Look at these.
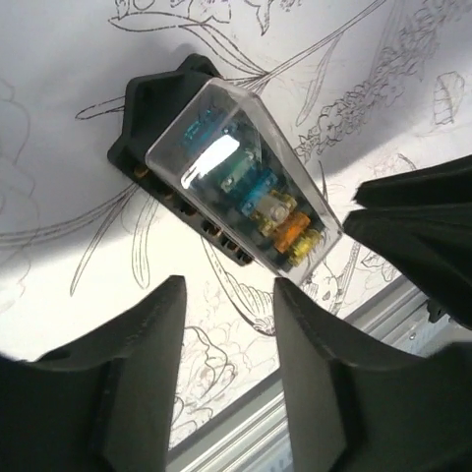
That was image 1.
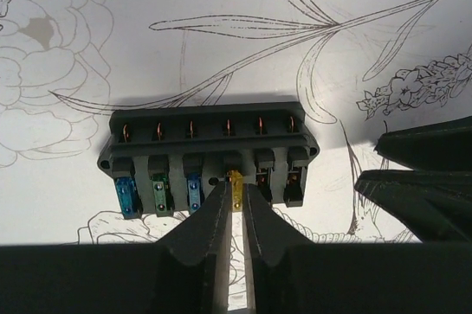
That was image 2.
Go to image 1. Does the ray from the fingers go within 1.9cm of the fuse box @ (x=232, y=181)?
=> No
